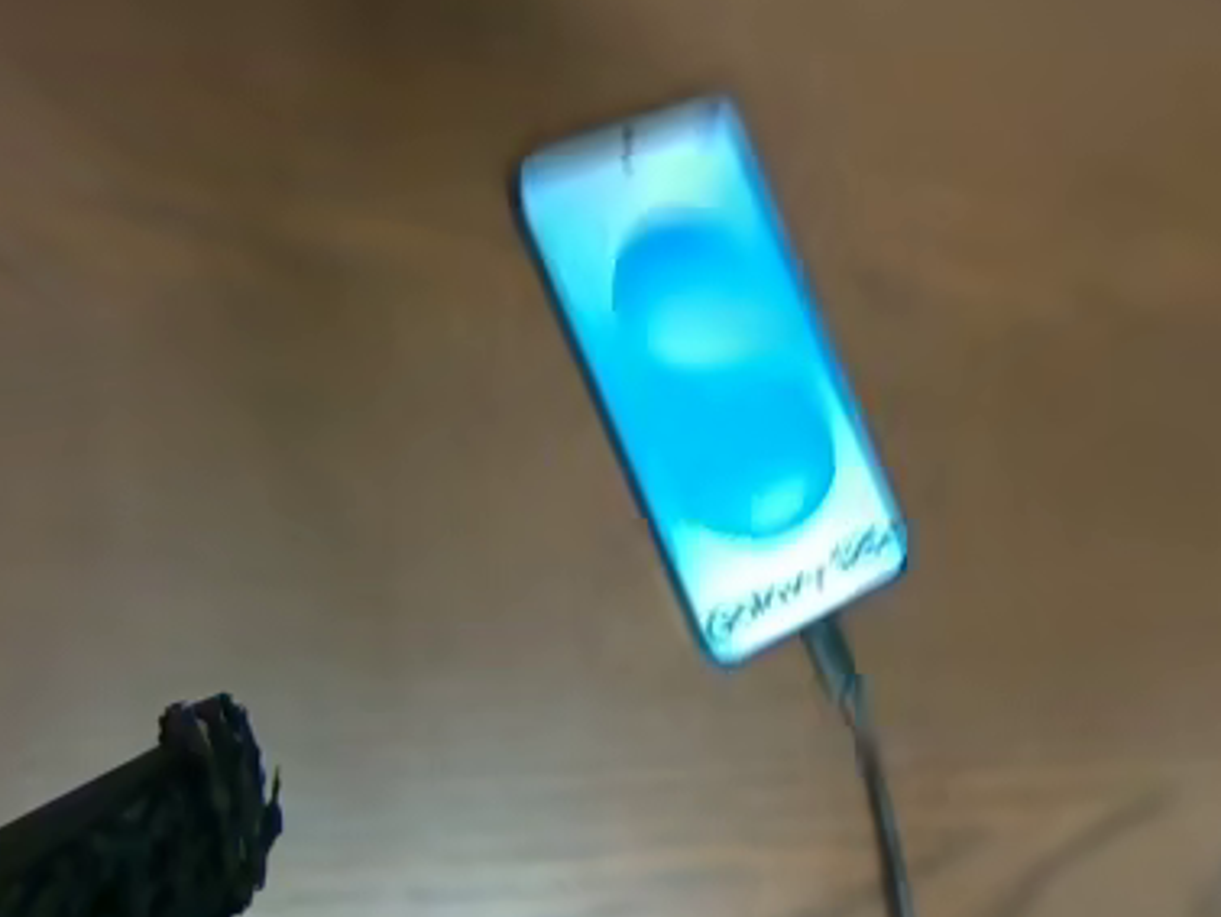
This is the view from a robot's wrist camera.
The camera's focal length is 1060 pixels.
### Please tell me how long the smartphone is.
Estimated 16.3 centimetres.

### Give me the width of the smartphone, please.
I'd estimate 7.4 centimetres.

